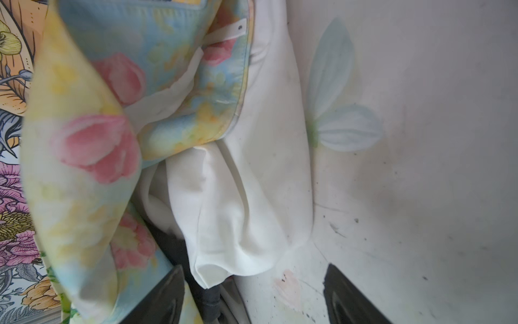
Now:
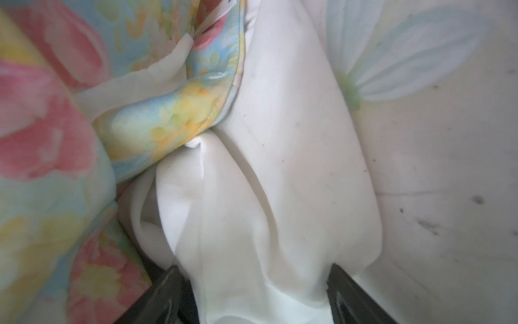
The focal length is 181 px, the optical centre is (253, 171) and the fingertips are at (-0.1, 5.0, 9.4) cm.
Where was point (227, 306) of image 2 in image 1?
[210, 258]
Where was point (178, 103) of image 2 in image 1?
[195, 127]
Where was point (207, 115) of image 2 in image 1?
[213, 135]
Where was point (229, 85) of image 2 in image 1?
[232, 115]
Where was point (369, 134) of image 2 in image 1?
[318, 166]
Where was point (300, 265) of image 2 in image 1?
[260, 240]
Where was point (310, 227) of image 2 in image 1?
[270, 219]
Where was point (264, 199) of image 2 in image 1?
[244, 197]
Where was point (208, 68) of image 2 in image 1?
[214, 85]
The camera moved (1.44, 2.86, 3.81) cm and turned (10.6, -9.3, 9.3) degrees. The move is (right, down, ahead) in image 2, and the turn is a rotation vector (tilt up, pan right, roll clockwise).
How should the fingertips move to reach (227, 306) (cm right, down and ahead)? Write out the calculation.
Same point in image 1: (210, 258)
Lens distortion: small
With the camera's turn undone = (210, 258) rotated by (-10.6, 9.3, -9.3) degrees = (256, 306)
Parallax in x = 256 - 227 = 29 px
Pixels from centre = 256 - 253 = 3 px
Depth = (focal length * move right - pixels from centre * move ahead) / parallax = (181 * 1.44 - 3 * 3.81) / 29 = (260.64 - 11.43) / 29 = 249.21 / 29 = 8.6 cm
Right of the camera ≈ -1.3 cm
Down from the camera ≈ 6.0 cm
From the fingertips = (right, down, depth) - fingertips = (-1.3, 6.0, 8.6) - (-0.1, 5.0, 9.4) = (-1.2, 1.0, -0.8) cm
Between the fingers? yes
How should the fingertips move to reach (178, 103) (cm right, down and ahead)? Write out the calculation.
Same point in image 1: (195, 127)
Lens distortion: small
With the camera's turn undone = (195, 127) rotated by (-10.6, 9.3, -9.3) degrees = (224, 169)
Parallax in y = 169 - 103 = 66 px
Pixels from centre = 169 - 171 = -2 px
Depth = (focal length * move down - pixels from centre * move ahead) / parallax = (181 * 2.86 - (-2) * 3.81) / 66 = (517.66 - (-7.62)) / 66 = 525.28 / 66 = 8.0 cm
Right of the camera ≈ -3.3 cm
Down from the camera ≈ -2.8 cm
From the fingertips = (right, down, depth) - fingertips = (-3.3, -2.8, 8.0) - (-0.1, 5.0, 9.4) = (-3.2, -7.8, -1.4) cm
Between the fingers? no
